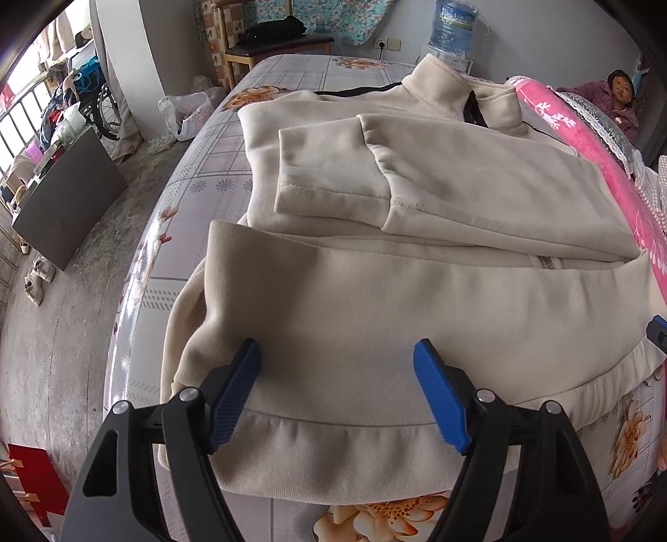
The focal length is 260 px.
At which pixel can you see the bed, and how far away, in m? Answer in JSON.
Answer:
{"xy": [200, 183], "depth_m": 0.181}

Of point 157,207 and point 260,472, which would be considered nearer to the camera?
point 260,472

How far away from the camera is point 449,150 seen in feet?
0.61

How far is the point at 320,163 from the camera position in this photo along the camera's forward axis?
16.0 centimetres

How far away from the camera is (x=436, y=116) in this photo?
0.749 feet

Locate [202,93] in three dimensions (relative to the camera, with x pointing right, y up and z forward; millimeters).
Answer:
(-647, 921, 884)

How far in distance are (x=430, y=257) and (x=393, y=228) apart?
0.03m

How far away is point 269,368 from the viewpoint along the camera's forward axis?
0.356ft

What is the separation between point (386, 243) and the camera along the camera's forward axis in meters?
0.14

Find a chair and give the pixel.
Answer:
(274, 42)

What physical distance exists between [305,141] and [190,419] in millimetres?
191

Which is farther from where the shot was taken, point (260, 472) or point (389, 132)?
point (389, 132)

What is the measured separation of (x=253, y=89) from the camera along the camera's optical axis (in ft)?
0.90

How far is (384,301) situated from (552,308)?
0.12 meters

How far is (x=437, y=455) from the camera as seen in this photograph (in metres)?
0.09

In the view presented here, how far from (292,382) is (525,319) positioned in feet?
0.44

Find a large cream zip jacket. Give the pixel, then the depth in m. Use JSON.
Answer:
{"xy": [409, 292], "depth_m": 0.129}

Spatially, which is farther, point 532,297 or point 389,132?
point 389,132

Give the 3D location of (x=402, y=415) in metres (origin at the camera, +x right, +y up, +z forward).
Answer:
(0.030, -0.060, 0.100)

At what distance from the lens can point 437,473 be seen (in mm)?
85
